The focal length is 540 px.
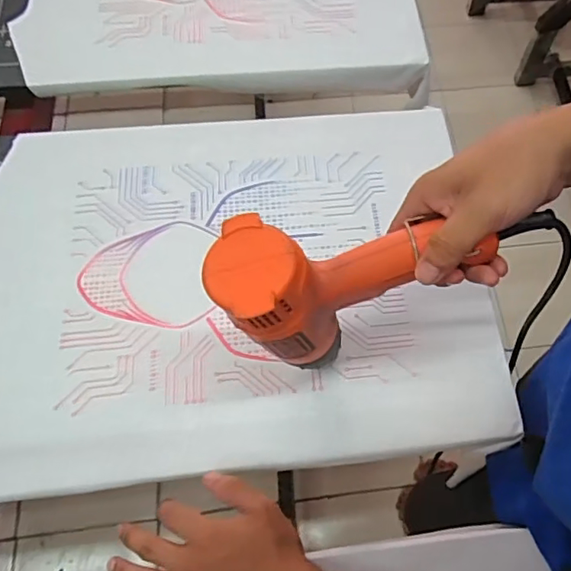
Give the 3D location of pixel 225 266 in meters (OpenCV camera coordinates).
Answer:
(-0.034, -0.012, 0.335)

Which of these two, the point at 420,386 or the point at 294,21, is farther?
the point at 294,21

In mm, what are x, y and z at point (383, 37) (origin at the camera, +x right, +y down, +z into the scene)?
(137, -339, 729)

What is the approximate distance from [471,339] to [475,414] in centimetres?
7.4

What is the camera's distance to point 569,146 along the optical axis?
299mm

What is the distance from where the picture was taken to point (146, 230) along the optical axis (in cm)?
61.0

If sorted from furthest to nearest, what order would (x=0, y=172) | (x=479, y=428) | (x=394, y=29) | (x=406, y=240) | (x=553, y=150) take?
1. (x=394, y=29)
2. (x=0, y=172)
3. (x=479, y=428)
4. (x=406, y=240)
5. (x=553, y=150)

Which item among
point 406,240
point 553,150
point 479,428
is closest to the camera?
point 553,150

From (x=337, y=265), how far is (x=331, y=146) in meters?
0.373

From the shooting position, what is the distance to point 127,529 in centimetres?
48.1

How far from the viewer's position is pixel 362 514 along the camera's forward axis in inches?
51.67

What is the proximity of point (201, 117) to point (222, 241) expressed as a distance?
0.803 m

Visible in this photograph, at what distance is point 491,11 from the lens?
2144mm

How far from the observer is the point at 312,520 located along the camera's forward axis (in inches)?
51.57

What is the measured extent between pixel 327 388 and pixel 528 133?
30.3cm

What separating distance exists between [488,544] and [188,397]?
29.8 centimetres

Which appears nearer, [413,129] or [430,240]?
[430,240]

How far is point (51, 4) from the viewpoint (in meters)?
0.781

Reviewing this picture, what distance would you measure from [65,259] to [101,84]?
0.852 ft

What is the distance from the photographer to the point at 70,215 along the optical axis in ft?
2.053

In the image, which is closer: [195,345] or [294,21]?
[195,345]

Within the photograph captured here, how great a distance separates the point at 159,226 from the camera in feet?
2.007

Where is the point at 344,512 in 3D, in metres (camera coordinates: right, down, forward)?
(0.150, 0.548, 1.315)
